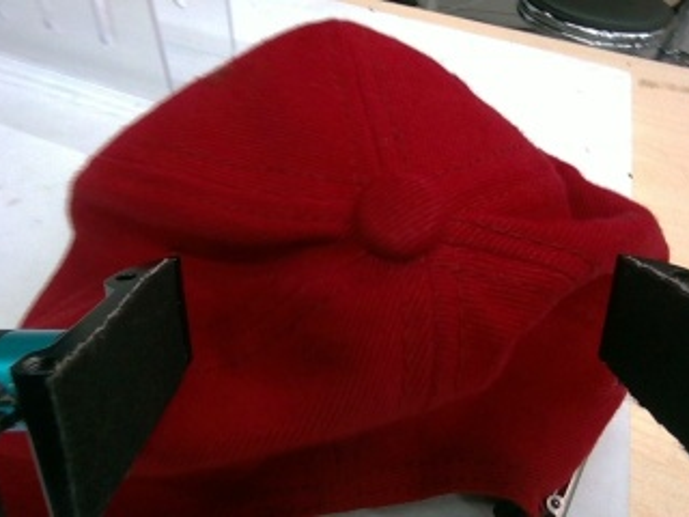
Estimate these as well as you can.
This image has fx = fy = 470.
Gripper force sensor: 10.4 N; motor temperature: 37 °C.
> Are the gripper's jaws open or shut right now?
Open, spread wide apart
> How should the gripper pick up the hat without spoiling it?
Pinch a fold of fabric gently
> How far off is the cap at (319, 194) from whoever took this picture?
13.2cm
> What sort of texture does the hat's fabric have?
Fine diagonal ribbing
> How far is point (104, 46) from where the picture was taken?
25.4cm
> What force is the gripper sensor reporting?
The gripper force sensor reads 10.4 N.
